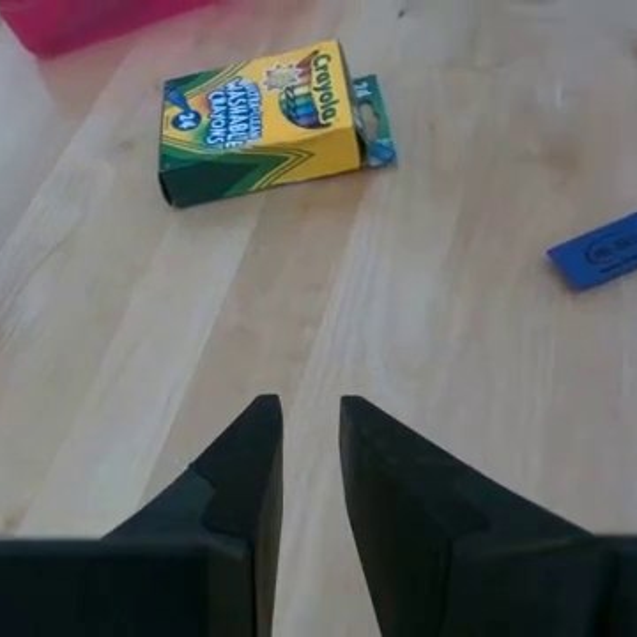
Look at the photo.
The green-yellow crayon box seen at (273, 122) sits 278 mm from the camera.
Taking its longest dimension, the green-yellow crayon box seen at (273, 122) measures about 119 mm.
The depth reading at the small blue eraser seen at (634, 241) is 227 mm.
